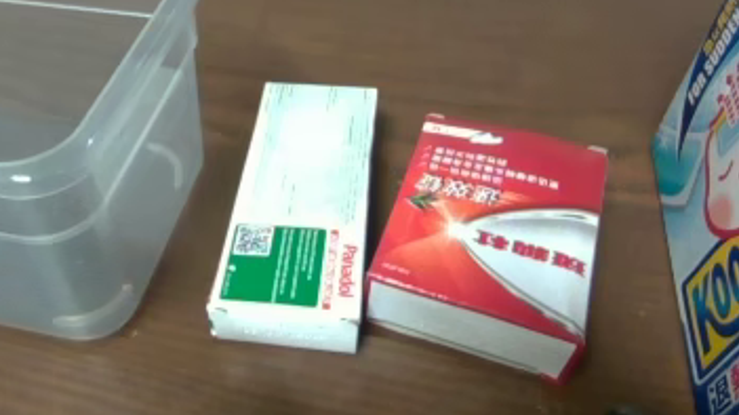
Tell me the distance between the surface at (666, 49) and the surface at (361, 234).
Approximately 21.8 centimeters.
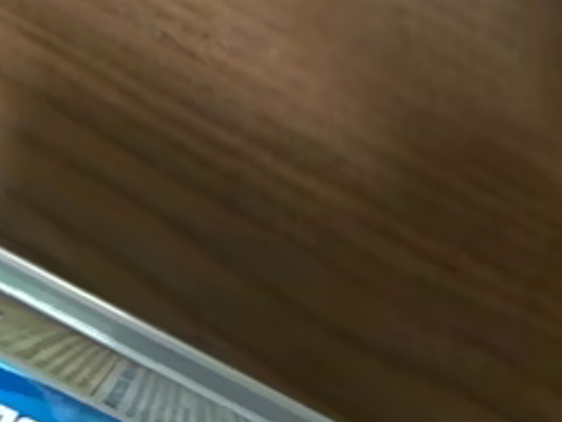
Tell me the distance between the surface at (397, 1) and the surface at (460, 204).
Approximately 6.4 centimeters.
